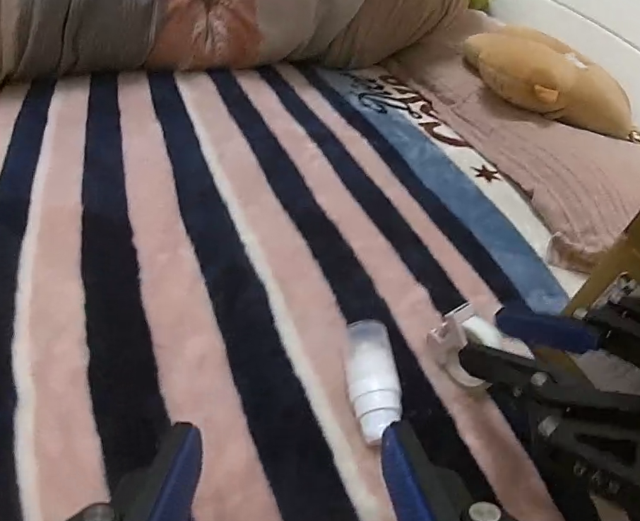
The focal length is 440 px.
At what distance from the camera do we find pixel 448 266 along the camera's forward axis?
31.4cm

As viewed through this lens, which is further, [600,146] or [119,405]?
[600,146]

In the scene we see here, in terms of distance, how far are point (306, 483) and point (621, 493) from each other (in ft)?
0.425

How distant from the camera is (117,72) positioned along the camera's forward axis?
43.7 cm

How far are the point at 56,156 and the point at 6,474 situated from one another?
254mm

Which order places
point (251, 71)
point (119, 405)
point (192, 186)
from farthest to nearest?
point (251, 71)
point (192, 186)
point (119, 405)

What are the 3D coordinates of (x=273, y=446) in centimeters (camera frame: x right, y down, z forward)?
(-2.0, 8.1, 17.7)

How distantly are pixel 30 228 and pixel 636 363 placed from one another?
354 mm

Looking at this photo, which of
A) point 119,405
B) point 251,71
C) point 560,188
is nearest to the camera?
point 119,405

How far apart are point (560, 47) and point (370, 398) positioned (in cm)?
71.1

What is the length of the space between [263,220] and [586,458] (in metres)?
0.237

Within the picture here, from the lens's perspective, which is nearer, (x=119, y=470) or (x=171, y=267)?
(x=119, y=470)

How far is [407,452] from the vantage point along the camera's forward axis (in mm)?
101

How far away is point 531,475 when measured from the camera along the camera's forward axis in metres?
0.197

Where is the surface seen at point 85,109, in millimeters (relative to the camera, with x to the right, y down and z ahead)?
(-223, -155, 361)

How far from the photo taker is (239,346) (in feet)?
0.691

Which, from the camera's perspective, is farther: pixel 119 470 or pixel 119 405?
pixel 119 405

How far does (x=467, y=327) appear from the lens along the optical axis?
215mm

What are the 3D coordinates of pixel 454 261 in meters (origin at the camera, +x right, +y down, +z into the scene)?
(0.103, -0.001, 0.321)

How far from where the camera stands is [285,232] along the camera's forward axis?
288mm

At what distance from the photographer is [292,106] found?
46.2 centimetres

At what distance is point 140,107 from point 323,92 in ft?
0.758

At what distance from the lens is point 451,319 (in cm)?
22.2
